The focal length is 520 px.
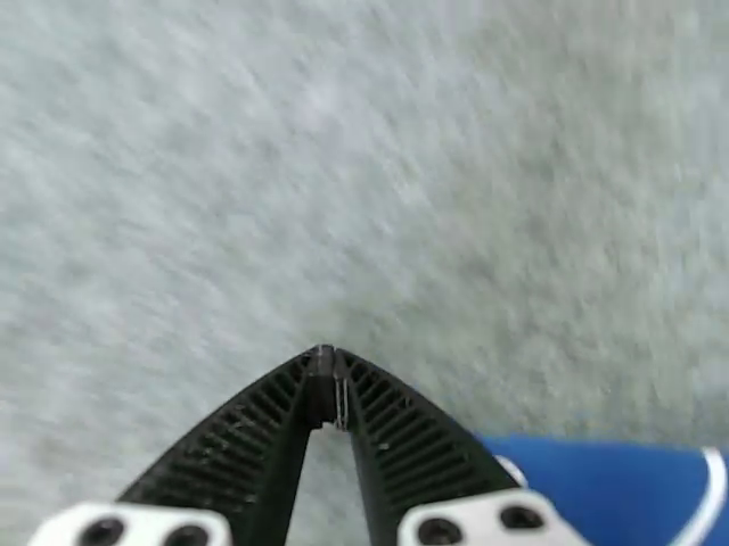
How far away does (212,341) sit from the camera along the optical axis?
0.132 meters

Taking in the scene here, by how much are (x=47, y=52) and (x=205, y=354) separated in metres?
0.089

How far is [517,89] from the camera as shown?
0.480 feet

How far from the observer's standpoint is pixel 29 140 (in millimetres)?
133

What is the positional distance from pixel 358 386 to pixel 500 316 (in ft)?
0.166

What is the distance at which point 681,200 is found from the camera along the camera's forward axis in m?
0.148

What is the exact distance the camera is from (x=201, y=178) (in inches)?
5.36

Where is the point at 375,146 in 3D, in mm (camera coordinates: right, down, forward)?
(6, -33, 141)

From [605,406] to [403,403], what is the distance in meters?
0.069

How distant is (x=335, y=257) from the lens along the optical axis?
137mm

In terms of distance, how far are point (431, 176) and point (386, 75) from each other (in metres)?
0.031

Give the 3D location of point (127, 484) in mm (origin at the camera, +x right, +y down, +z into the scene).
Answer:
(-55, 53, 128)

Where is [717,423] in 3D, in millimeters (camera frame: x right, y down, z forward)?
(100, 43, 143)

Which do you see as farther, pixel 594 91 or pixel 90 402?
pixel 594 91

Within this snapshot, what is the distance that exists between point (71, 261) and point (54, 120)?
0.037m

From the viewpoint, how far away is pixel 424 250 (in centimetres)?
13.9

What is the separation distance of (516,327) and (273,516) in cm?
8.2

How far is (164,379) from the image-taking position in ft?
0.427

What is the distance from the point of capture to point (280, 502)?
9.2 centimetres
